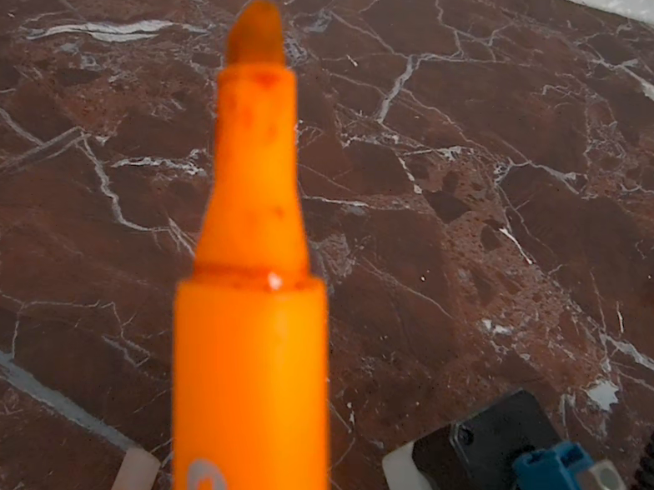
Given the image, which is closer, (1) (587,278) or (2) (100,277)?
(2) (100,277)

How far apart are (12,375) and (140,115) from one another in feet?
0.535

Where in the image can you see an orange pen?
(252,284)

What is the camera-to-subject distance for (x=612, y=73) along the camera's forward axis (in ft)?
1.706

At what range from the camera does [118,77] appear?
348 mm

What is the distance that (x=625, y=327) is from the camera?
1.256ft

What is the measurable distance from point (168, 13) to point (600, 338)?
348mm

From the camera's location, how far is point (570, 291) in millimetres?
383

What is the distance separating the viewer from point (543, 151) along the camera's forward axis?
0.442 meters

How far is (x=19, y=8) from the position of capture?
13.68 inches

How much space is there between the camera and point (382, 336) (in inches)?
12.73

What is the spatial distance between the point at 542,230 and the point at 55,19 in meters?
0.358

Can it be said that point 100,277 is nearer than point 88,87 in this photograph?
Yes

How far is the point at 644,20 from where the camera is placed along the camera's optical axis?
0.613 metres

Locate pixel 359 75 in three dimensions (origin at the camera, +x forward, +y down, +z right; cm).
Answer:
(42.0, -12.1, 2.2)

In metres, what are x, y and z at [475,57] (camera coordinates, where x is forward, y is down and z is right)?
(0.472, -0.147, 0.119)

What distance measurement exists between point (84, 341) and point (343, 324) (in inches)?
5.34

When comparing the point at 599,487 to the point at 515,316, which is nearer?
the point at 599,487
